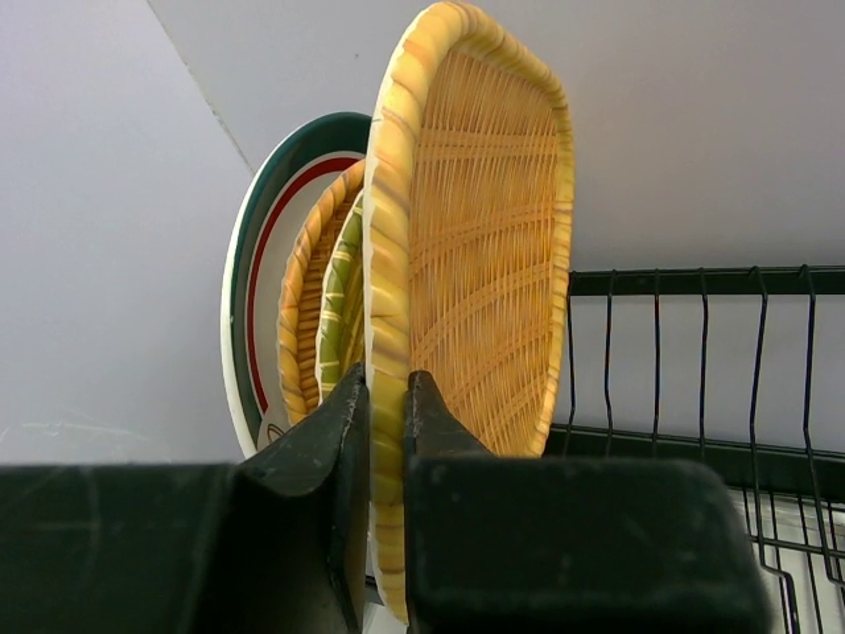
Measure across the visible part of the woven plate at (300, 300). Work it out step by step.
Physical size ≈ 8.9 cm
Edges: (287, 411), (331, 184)
Apparent size = √((331 - 287)² + (411 - 184)²) = 231 px
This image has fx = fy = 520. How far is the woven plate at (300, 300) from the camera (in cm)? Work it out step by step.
Depth = focal length · physical size / apparent size = 520 · 8.9 / 231 = 20.0 cm
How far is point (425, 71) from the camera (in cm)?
12.3
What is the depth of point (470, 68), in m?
0.16
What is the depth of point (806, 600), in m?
0.34
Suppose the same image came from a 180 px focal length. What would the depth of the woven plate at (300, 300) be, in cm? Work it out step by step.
Depth = focal length · physical size / apparent size = 180 · 8.9 / 231 = 6.9 cm
